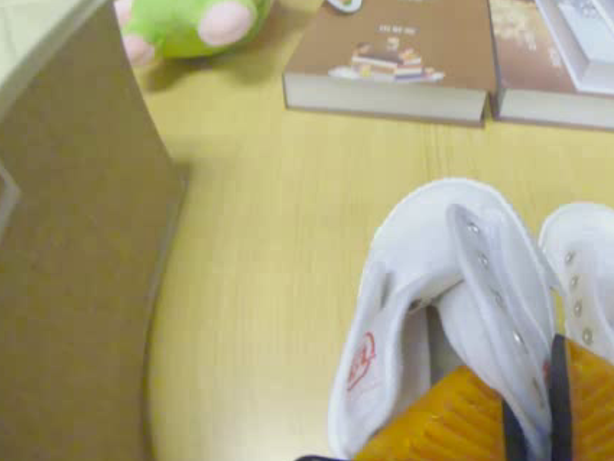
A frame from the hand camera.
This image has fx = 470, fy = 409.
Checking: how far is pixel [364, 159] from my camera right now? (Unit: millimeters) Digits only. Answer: 354
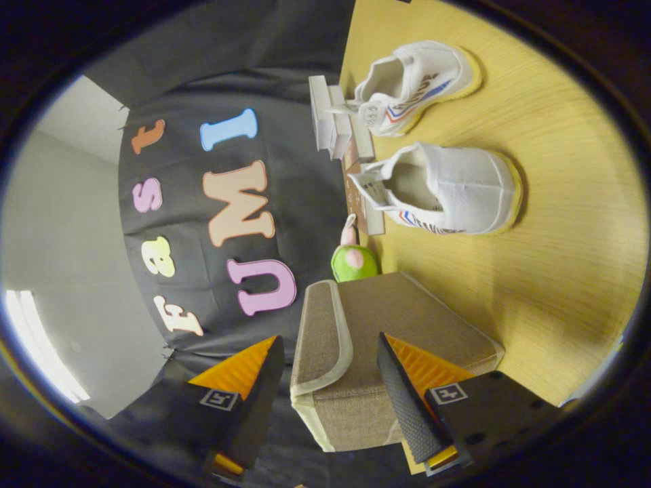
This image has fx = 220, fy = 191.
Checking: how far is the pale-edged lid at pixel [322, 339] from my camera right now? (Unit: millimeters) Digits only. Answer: 189
